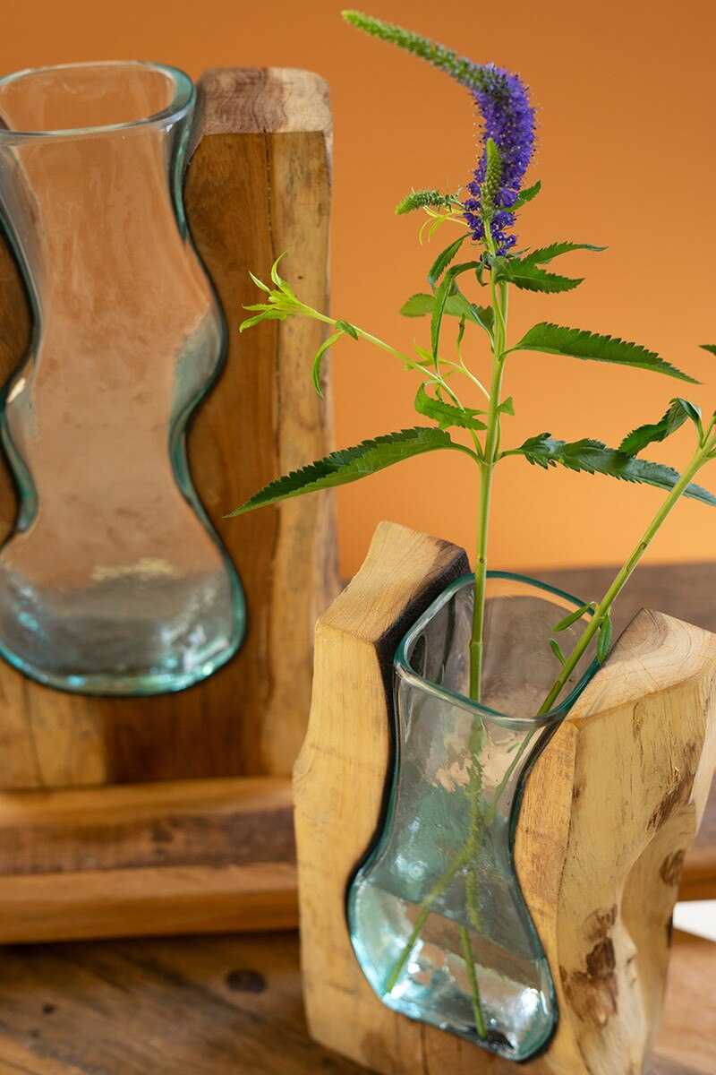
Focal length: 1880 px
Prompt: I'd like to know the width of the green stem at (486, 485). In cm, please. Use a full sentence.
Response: To fit around the green stem at (486, 485), the fingers should spread 0.4 cm.

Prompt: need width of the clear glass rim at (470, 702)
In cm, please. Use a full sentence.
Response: The width of the clear glass rim at (470, 702) is 7.1 cm.

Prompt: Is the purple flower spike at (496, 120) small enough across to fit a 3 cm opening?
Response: Yes.

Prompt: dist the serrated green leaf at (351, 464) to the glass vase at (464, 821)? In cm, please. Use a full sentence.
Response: The real-world distance between the serrated green leaf at (351, 464) and the glass vase at (464, 821) is approximately 17.2 cm.

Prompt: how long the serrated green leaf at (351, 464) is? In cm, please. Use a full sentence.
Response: In the real world, the longest dimension of the serrated green leaf at (351, 464) is about 8.3 cm.

